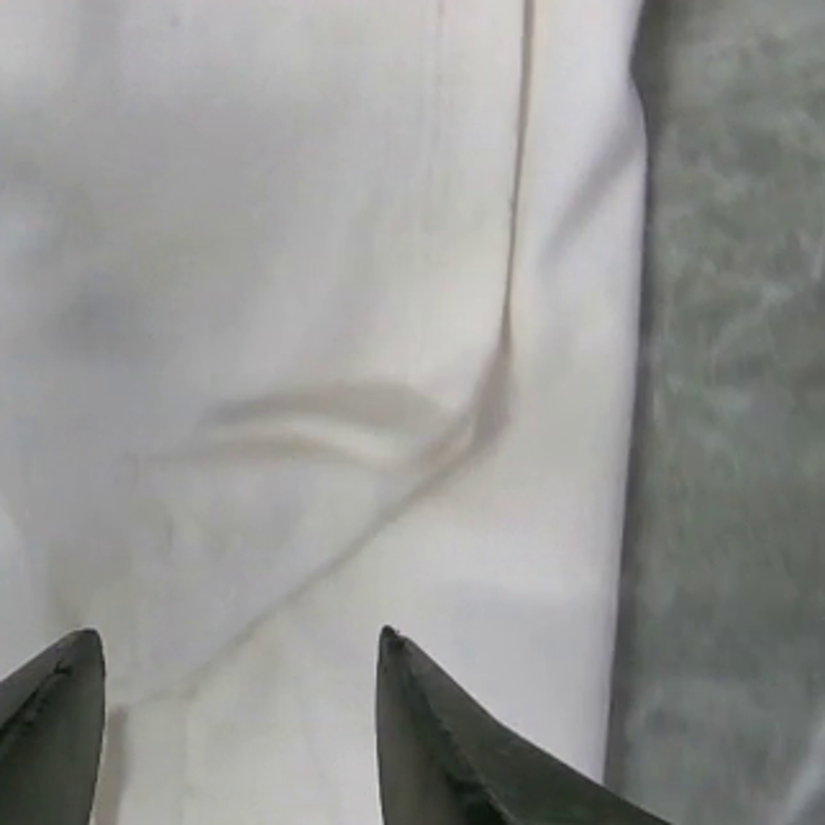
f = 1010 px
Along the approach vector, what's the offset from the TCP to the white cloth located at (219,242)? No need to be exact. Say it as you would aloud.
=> five inches
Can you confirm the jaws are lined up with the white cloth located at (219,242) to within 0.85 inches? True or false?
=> true
